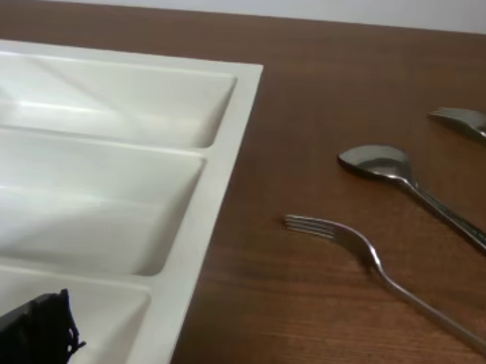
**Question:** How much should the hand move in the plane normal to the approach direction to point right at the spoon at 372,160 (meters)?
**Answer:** 0.075 meters right; 0.080 meters down

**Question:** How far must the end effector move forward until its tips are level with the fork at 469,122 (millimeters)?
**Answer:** 306 millimeters

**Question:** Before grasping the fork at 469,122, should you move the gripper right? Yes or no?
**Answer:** Yes

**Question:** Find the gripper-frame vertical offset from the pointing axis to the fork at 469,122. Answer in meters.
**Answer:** 0.066 meters down

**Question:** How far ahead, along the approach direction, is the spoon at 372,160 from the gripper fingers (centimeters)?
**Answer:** 25.2 centimeters

